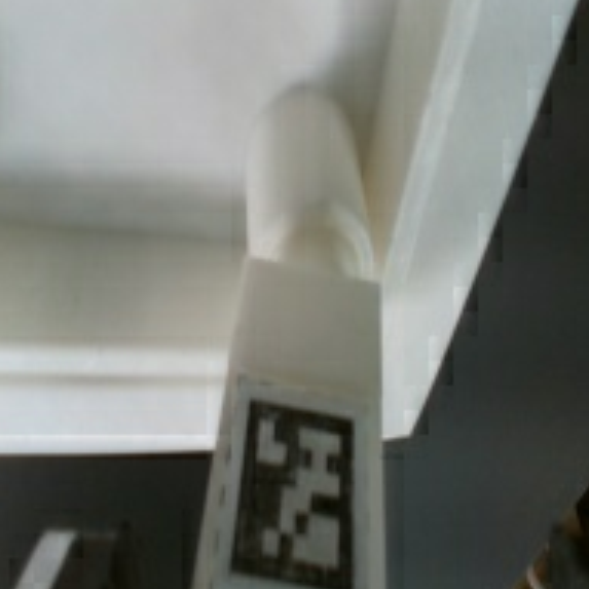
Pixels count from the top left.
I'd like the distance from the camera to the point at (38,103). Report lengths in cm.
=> approx. 12.7 cm
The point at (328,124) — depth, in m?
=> approx. 0.130 m
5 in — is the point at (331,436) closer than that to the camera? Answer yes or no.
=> yes
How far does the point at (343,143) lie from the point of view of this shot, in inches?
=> approx. 5.1 in
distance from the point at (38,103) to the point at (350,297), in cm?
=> approx. 8.5 cm
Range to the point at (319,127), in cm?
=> approx. 12.8 cm
